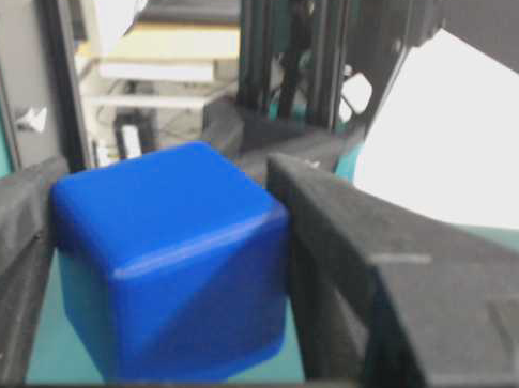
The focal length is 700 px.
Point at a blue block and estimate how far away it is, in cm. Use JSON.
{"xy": [172, 242], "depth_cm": 12.7}
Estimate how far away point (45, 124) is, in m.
0.777
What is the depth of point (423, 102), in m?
2.290
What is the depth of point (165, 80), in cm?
202.3
